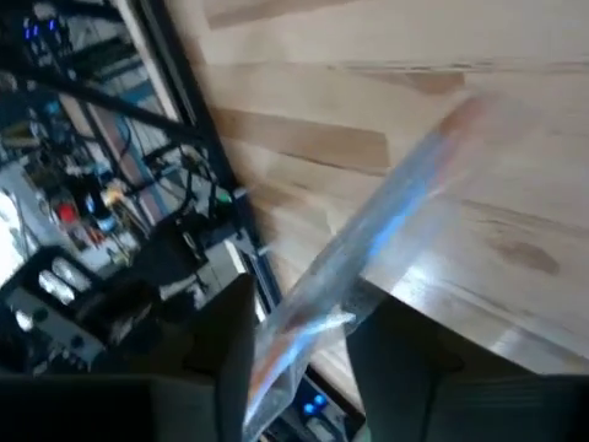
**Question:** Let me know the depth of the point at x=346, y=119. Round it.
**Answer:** about 0.32 metres

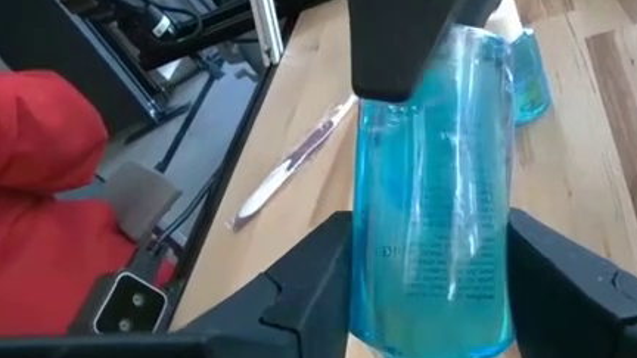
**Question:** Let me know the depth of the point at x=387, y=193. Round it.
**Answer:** about 0.09 metres

